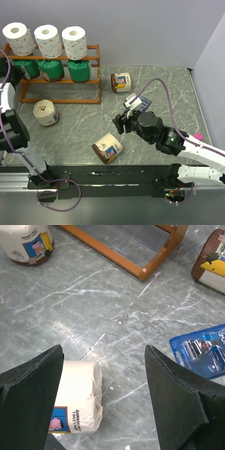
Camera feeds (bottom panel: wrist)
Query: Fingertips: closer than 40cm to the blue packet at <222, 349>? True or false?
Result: true
